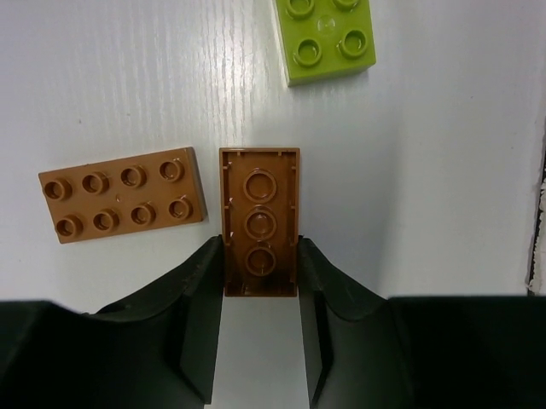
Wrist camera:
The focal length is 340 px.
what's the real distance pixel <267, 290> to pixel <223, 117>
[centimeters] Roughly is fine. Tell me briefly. It's about 8 centimetres.
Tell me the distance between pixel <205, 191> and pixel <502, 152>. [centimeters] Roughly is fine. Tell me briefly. I get 13 centimetres.
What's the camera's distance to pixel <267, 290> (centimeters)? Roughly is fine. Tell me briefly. It's roughly 14 centimetres from the lens.
